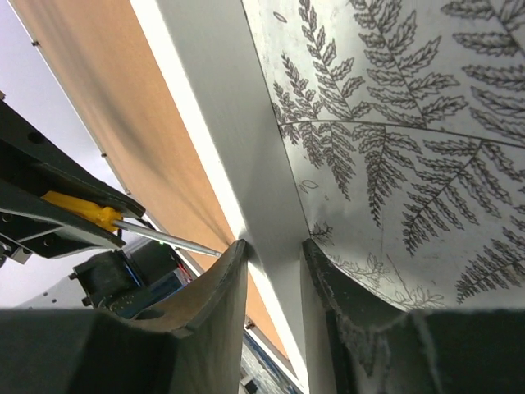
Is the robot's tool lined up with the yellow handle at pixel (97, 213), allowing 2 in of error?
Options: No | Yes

No

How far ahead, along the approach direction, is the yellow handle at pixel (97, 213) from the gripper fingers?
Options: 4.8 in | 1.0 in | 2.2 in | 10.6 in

2.2 in

